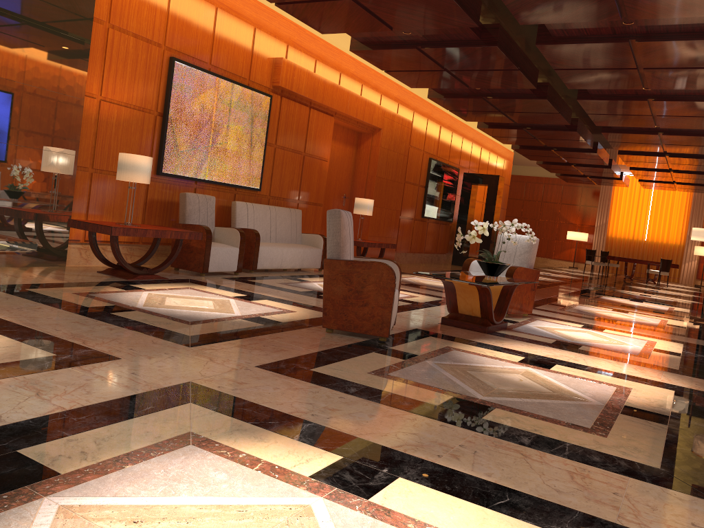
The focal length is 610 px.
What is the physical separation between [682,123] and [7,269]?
10.5 meters

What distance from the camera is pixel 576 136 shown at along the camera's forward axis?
1322 cm

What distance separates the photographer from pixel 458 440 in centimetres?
267

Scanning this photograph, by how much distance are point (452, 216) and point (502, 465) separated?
46.2ft

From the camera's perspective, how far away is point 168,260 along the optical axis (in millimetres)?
6641

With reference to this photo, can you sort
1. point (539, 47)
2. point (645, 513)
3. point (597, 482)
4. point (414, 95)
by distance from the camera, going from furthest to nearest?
1. point (414, 95)
2. point (539, 47)
3. point (597, 482)
4. point (645, 513)

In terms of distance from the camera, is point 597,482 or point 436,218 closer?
point 597,482

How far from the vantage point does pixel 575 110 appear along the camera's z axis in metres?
14.7

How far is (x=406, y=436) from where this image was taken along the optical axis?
2.64 meters

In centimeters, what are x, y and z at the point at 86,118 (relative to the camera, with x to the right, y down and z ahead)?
(-287, -131, 658)

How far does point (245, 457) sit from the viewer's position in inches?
86.7

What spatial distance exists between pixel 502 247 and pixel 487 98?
13.3 ft

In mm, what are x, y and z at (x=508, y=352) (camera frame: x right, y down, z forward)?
(1253, 903, 4879)

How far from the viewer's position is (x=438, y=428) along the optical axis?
2.79 metres

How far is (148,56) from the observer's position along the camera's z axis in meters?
7.19

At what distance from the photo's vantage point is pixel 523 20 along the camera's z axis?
6637 mm

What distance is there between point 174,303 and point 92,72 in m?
3.03

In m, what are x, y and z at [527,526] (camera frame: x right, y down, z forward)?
(0.56, 0.92, 1.95)

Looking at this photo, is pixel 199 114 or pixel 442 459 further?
pixel 199 114

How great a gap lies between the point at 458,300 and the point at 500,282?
478 millimetres

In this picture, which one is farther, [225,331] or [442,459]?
[225,331]

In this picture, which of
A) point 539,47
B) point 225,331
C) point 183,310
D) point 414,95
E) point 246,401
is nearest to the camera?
point 246,401

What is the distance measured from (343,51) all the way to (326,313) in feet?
23.9
